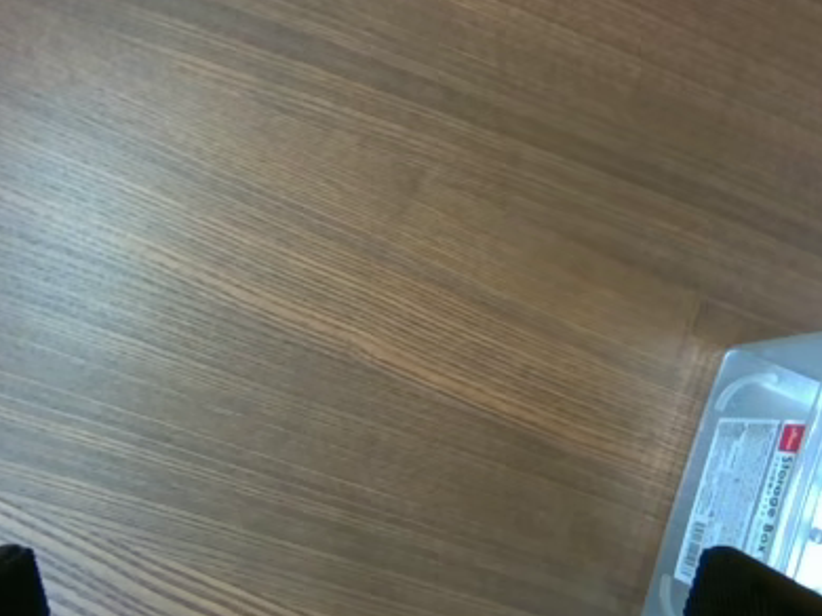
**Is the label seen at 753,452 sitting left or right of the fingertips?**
Right.

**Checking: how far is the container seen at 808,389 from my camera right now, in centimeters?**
Roughly 27.8 centimeters.

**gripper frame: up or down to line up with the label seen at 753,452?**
Down.

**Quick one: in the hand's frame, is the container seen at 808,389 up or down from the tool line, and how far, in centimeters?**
Down by 6.9 centimeters.

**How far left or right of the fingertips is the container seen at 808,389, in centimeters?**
Right by 17.9 centimeters.

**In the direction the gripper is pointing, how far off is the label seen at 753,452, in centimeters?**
Roughly 17.7 centimeters.

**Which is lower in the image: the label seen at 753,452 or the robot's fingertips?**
The robot's fingertips.

